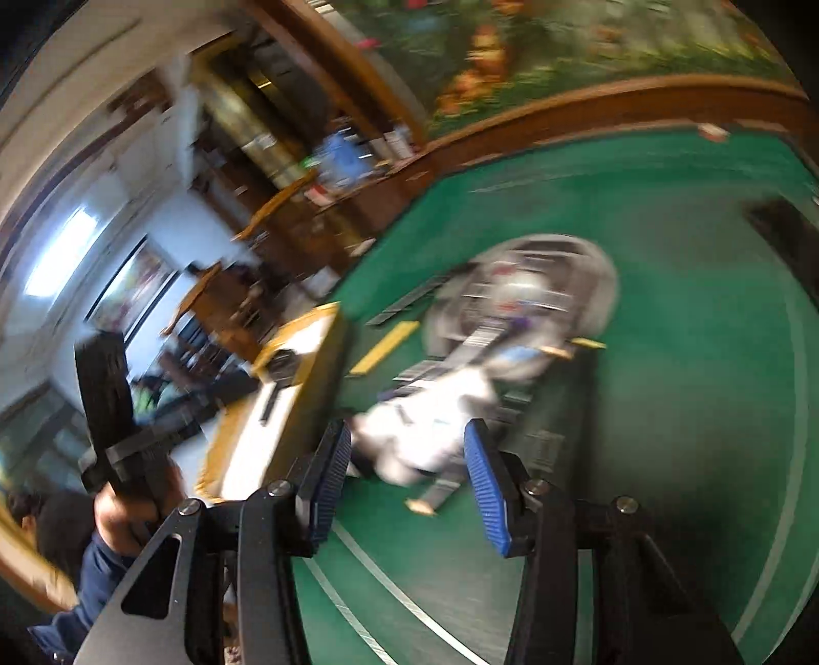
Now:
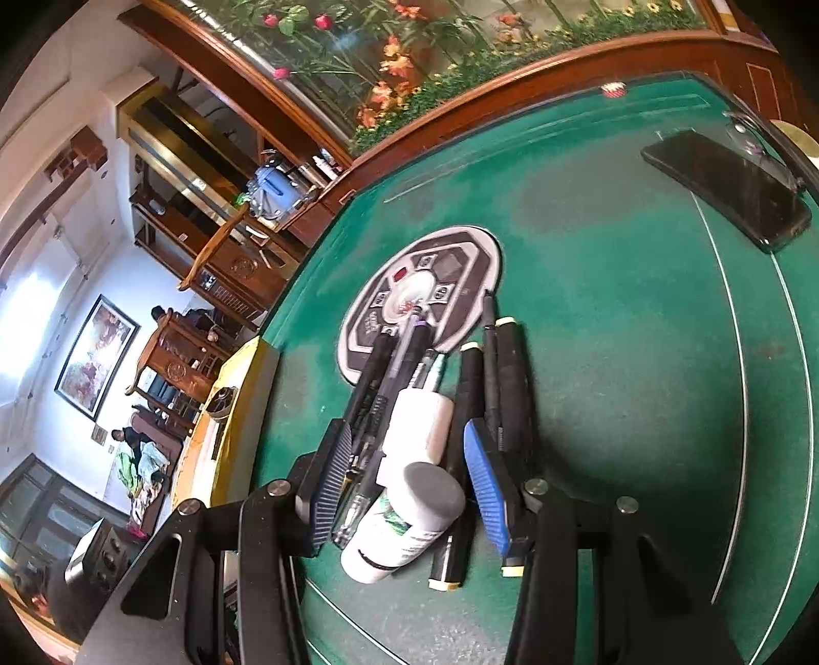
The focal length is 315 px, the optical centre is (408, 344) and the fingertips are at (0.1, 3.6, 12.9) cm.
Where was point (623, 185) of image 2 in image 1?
[718, 237]
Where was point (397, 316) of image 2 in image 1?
[500, 312]
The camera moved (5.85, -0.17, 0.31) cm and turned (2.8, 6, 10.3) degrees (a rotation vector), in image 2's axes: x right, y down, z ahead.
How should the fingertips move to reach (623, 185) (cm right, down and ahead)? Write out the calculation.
In image 1: (718, 237)
Lens distortion: too large to triangulate
Depth by eye ~ 19.3 cm
Right of the camera ~ 18.0 cm
Down from the camera ~ -13.2 cm
Offset = (right, down, depth) - fingertips = (18.0, -13.2, 19.3) - (0.1, 3.6, 12.9) = (17.9, -16.8, 6.4) cm
Between the fingers? no
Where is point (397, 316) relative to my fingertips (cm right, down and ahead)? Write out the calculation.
In image 1: (500, 312)
Lens distortion: small
Without the rotation = (500, 312) rotated by (-2.8, -6, -10.3) degrees = (459, 315)
Disparity in x = 459 - 397 = 62 px
Pixels from centre = 459 - 408 = 51 px
Depth = (focal length * move right - pixels from centre * move ahead) / disparity = (315 * 5.85 - 51 * 0.31) / 62 = (1842.75 - 15.81) / 62 = 1826.94 / 62 = 29.5 cm
Right of the camera = (x - centre x) * depth / focal length = (397 - 408) * 29.5 / 315 = -1.0 cm
Down from the camera = (y - centre y) * depth / focal length = (316 - 344) * 29.5 / 315 = -2.6 cm
Offset = (right, down, depth) - fingertips = (-1.0, -2.6, 29.5) - (0.1, 3.6, 12.9) = (-1.1, -6.2, 16.6) cm
Between the fingers? no
